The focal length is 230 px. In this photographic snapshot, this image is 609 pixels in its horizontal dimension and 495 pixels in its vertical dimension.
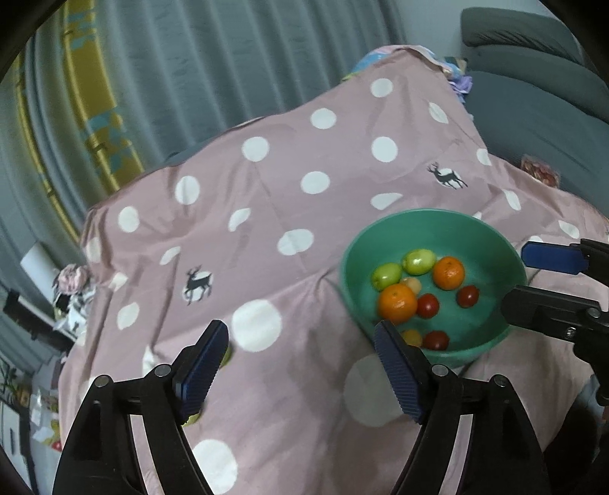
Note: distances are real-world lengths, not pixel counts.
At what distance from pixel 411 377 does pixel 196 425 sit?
0.884 ft

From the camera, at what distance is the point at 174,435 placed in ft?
0.135

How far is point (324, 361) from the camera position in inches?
9.14

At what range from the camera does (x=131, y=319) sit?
1.221 ft

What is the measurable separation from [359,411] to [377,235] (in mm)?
205

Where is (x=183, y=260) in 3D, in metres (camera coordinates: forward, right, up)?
(0.482, -0.270, -0.001)

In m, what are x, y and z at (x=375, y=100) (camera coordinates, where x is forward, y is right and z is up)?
(0.508, 0.199, 0.434)

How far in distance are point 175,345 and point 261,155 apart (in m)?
0.474

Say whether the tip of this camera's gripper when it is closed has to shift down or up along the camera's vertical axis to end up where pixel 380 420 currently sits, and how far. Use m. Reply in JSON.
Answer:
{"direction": "down", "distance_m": 0.109}

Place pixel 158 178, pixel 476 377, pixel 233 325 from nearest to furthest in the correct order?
1. pixel 476 377
2. pixel 233 325
3. pixel 158 178

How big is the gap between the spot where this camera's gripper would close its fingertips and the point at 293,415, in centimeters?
14.5

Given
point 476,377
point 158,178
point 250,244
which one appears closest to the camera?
point 476,377

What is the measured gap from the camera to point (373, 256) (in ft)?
0.952

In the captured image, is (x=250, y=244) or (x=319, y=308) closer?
(x=319, y=308)

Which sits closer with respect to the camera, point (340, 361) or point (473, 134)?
point (340, 361)

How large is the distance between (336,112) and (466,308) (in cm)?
56.1

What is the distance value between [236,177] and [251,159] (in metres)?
0.058

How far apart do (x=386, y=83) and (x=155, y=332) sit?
0.775 metres

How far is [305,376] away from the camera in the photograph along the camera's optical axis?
0.234m

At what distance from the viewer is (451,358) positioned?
137mm

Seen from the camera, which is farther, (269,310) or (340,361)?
(269,310)

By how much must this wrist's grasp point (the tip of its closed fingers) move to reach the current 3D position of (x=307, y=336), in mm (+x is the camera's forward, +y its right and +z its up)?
(140, 6, -56)

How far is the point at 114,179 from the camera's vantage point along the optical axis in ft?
2.280

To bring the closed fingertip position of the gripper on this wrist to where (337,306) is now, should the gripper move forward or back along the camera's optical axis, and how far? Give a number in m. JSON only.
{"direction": "forward", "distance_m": 0.131}

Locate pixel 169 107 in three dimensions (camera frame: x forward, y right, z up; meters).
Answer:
(0.690, -0.543, 0.621)

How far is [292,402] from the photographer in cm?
21.5

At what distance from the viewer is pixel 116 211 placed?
481 millimetres
